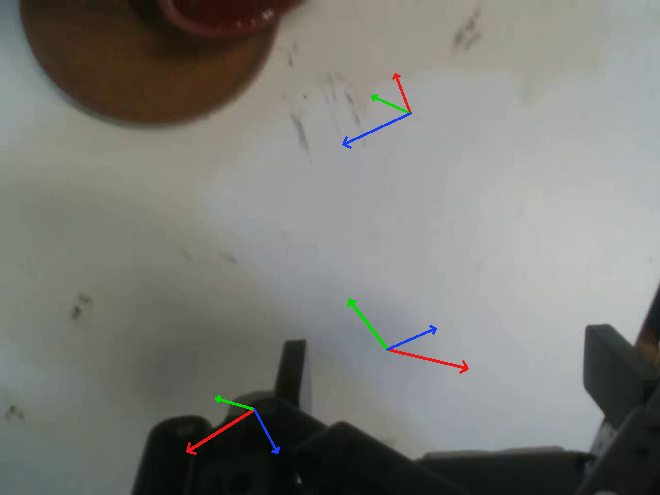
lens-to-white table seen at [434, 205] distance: 13.8 inches
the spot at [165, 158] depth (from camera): 13.9 inches
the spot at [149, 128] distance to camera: 13.9 inches
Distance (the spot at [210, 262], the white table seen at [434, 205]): 5.1 inches
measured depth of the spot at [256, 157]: 13.8 inches
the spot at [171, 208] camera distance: 13.8 inches
